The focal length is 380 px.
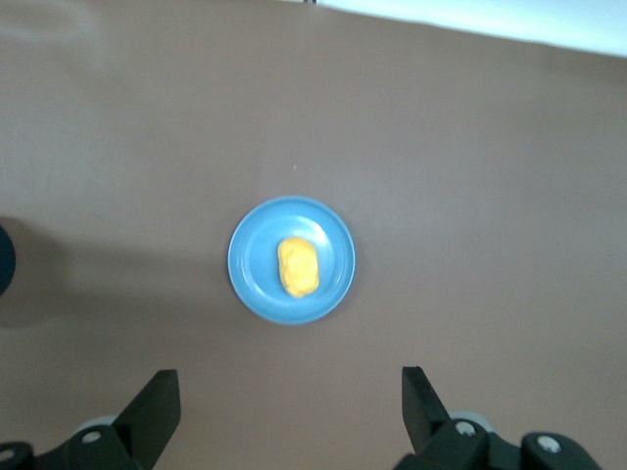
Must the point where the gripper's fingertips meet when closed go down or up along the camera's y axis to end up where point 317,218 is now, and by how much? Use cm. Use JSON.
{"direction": "up", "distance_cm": 8.8}

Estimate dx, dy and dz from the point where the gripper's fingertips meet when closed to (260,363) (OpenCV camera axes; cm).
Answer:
(-7.9, 14.5, 44.5)

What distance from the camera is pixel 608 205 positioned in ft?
2.028

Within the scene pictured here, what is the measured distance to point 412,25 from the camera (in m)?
0.609

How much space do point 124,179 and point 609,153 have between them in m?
0.789

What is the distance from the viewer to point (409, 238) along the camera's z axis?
612 millimetres

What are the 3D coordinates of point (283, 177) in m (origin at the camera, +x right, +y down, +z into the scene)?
(-0.052, -0.094, 0.607)

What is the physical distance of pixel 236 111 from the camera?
60.4cm

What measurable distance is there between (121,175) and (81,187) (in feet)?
0.219

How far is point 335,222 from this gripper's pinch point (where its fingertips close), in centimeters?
44.0

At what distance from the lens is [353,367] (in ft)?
2.010

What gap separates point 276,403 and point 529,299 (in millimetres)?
446

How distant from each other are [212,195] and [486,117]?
461mm

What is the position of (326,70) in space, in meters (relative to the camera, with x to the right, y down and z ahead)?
(0.017, -0.266, 0.606)

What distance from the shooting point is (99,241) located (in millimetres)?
601

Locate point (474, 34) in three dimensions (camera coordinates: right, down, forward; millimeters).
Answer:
(258, -329, 612)

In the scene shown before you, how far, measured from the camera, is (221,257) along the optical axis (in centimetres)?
60.6

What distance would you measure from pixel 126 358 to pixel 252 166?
36.7 centimetres

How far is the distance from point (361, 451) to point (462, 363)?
21.9cm

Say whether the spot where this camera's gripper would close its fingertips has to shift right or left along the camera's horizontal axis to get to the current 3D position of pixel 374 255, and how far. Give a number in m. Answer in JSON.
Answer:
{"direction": "right", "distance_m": 0.105}

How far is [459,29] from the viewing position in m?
0.611

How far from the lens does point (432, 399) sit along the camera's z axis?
4.79 inches
